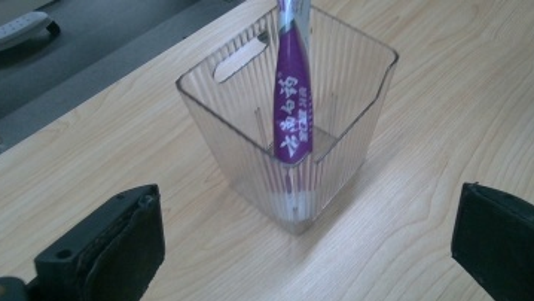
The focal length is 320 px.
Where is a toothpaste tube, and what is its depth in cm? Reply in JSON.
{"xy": [292, 113], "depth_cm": 20.6}
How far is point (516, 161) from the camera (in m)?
0.269
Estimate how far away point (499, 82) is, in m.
0.317
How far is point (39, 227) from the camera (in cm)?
28.1
